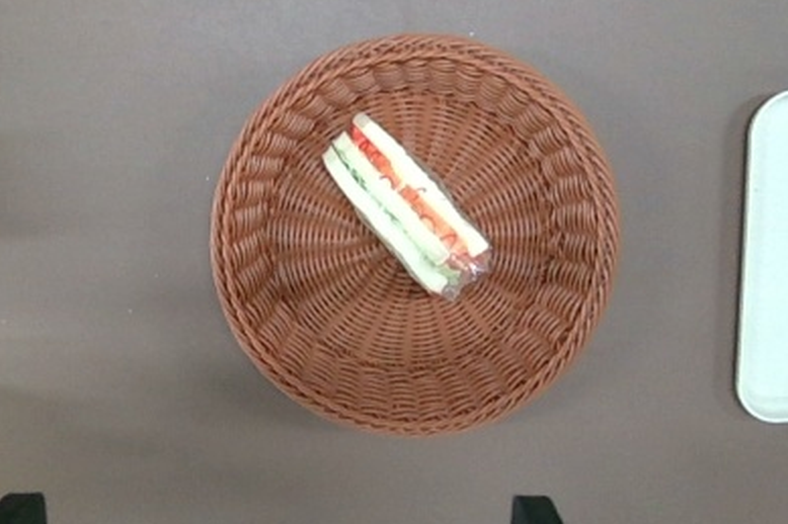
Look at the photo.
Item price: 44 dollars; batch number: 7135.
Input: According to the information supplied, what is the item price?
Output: 44 dollars
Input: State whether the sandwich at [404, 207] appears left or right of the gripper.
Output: The sandwich at [404, 207]? right.
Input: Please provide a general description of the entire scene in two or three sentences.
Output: A brown woven basket rests on a plain greyish surface and holds a single wrapped sandwich with red and green fillings. Part of a pale, flat object with rounded corners is visible at the right edge. Two dark gripper tips appear along the bottom edge of the photo.
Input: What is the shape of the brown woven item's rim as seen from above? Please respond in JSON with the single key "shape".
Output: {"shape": "round"}
